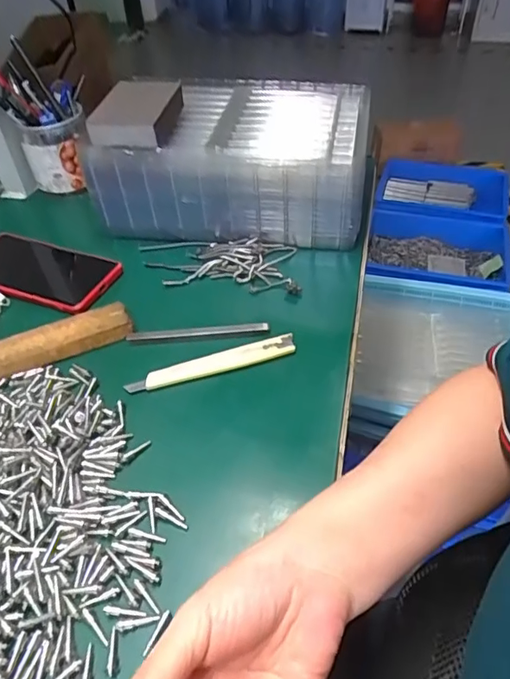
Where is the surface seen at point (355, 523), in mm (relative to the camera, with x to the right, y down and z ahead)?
(54, 99, 274)

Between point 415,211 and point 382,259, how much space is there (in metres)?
0.183

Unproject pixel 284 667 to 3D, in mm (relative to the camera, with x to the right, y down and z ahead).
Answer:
(14, 153, 239)

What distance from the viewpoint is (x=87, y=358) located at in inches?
17.07

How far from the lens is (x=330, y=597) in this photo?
247 millimetres

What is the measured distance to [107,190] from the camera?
514 mm

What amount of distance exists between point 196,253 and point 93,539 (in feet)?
0.983

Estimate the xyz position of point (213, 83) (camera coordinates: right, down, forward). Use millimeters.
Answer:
(-46, -284, 568)

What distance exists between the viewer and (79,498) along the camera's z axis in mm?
341

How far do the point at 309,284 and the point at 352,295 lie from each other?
45 millimetres

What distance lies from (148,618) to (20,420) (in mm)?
171

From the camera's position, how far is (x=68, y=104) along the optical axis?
58.9 centimetres

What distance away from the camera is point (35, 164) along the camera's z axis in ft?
1.944

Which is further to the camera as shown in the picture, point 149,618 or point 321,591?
point 149,618

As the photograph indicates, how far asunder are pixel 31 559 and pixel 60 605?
1.32 inches

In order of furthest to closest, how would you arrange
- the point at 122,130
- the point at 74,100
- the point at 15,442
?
the point at 74,100
the point at 122,130
the point at 15,442

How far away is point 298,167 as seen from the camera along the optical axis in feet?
1.510

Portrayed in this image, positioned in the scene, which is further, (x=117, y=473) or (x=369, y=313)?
(x=369, y=313)

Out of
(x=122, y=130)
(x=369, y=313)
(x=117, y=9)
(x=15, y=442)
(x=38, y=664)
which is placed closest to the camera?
(x=38, y=664)

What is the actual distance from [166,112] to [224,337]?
0.746ft

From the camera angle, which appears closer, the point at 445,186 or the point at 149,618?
the point at 149,618

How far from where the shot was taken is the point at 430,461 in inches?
11.77

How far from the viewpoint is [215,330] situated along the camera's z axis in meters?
0.442
